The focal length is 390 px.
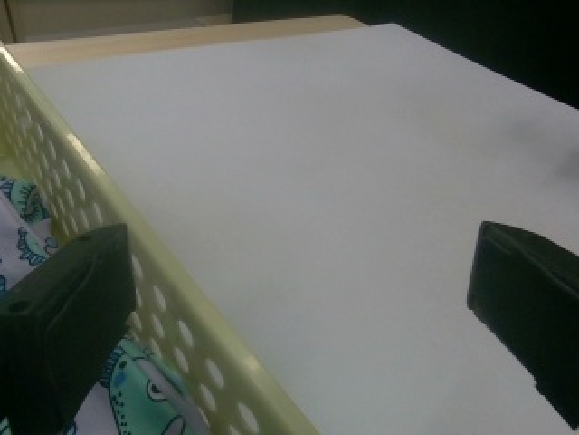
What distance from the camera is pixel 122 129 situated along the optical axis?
29.4 centimetres

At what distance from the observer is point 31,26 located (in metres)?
1.231

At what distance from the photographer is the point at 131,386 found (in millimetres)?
132

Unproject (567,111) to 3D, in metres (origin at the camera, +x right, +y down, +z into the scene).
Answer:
(0.368, -0.141, 0.546)

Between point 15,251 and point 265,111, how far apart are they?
0.834 feet

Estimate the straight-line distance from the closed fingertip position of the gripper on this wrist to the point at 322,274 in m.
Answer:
0.127

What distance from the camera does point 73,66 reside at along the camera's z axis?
1.137 ft

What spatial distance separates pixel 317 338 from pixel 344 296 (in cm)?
3.4

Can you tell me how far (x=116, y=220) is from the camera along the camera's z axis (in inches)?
4.62

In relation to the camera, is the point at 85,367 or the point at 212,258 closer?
the point at 85,367

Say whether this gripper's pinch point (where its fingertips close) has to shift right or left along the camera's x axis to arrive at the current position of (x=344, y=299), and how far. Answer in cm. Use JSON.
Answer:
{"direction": "right", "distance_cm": 2.8}

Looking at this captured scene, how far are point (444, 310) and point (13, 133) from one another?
269mm

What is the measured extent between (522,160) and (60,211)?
41.6 cm

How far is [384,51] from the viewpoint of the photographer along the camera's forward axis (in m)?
0.563

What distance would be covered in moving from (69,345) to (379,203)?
259 mm

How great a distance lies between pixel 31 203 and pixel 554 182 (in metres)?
0.433

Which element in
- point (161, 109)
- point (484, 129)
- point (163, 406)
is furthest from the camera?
point (484, 129)

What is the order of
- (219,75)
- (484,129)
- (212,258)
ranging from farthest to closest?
(484,129), (219,75), (212,258)

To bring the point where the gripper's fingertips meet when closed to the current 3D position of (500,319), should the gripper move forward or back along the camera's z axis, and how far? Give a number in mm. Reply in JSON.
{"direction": "back", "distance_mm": 29}

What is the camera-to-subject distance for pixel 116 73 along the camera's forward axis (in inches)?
13.96

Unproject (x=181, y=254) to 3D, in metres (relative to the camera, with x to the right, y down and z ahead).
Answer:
(-0.062, 0.021, 0.220)

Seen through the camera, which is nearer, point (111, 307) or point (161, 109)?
point (111, 307)

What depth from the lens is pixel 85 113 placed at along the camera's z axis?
0.299m

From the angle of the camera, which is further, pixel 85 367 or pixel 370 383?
pixel 370 383

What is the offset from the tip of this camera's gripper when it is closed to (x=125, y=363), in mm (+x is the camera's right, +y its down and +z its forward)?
(-60, 45, 21)

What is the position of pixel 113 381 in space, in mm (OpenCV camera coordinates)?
(-62, 58, 133)

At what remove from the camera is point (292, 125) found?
1.164ft
